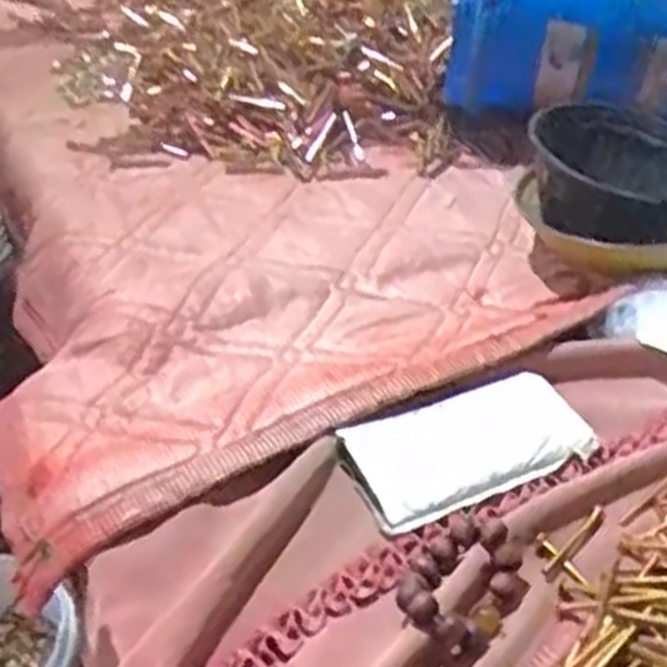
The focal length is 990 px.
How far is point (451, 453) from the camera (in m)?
0.65
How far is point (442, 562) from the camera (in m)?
0.55
